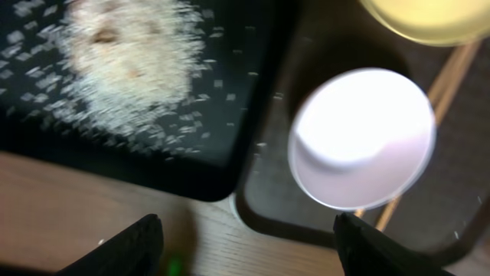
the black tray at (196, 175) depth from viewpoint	9.5 inches.
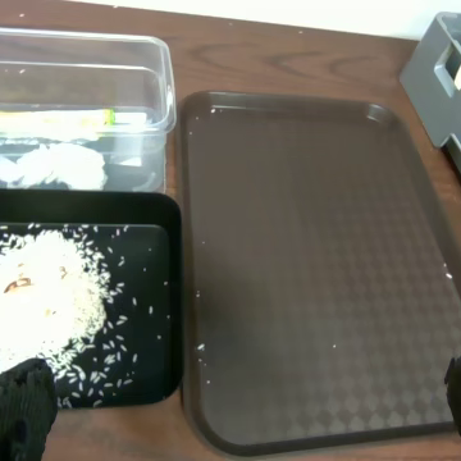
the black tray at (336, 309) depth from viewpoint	15.6 inches.
